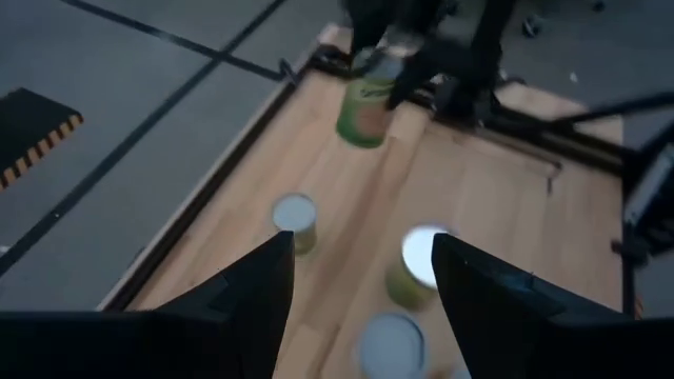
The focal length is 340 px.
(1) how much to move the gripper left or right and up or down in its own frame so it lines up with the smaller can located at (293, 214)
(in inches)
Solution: Left by 3.2 inches / down by 6.0 inches
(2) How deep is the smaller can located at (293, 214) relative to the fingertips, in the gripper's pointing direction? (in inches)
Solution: 14.9 inches
